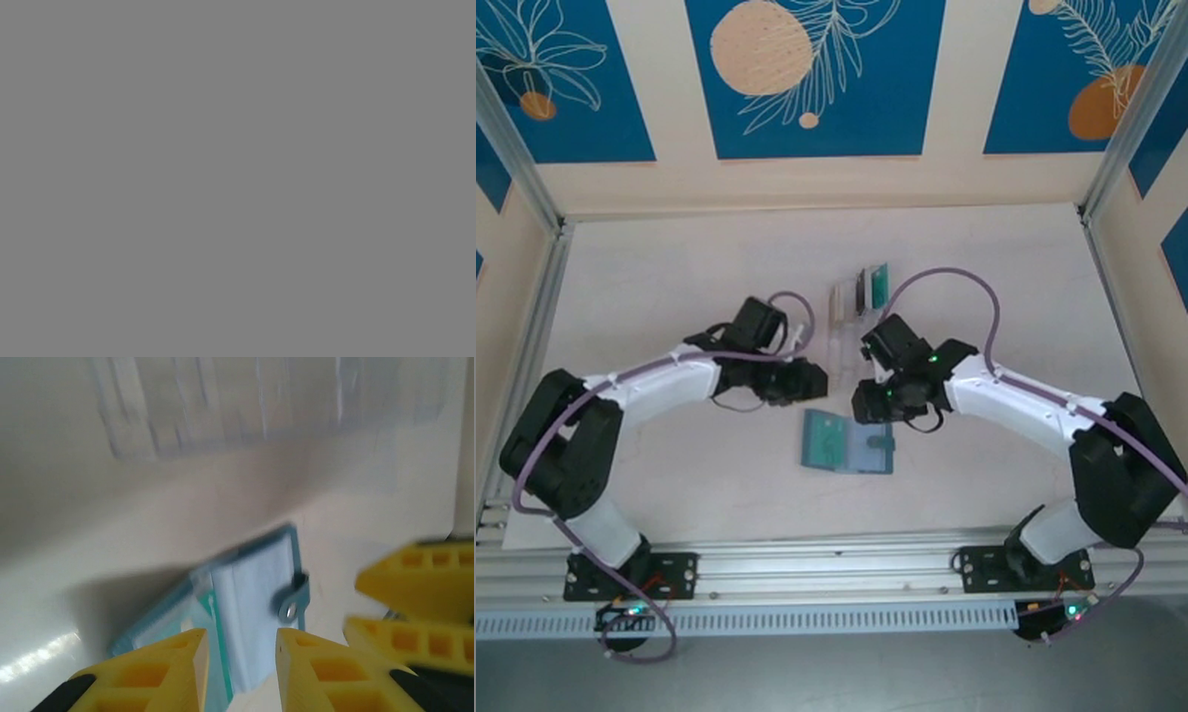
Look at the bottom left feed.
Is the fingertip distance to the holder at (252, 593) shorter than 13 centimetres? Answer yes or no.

Yes.

